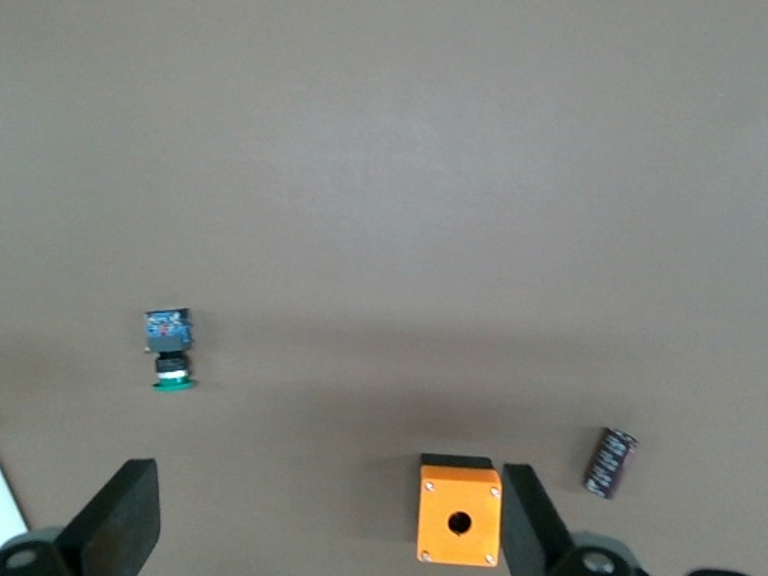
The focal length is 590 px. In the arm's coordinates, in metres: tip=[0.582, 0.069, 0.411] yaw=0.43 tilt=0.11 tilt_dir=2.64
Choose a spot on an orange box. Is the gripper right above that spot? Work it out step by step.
Orange box: at (458, 516)
Spot straight below the gripper: (386, 313)
Gap right in the picture ≈ 0.066 m
Gap up in the picture ≈ -0.187 m
Picture right, in the arm's axes = (cos(yaw), sin(yaw)) = (cos(0.43), sin(0.43)) = (0.909, 0.417)
Picture up, in the arm's axes = (-sin(yaw), cos(yaw)) = (-0.417, 0.909)
Move = gap right * picture right + gap up * picture up = 0.066 * (0.909, 0.417) + (-0.187) * (-0.417, 0.909) = (0.138, -0.142) m
Goal = tip + move = (0.582, 0.069) + (0.138, -0.142) = (0.720, -0.073) m
Distance to move = sqrt(0.138^2 + (-0.142)^2) = 0.198 m
Lined up (within 0.02 m)? 0.198 >= 0.02, so no
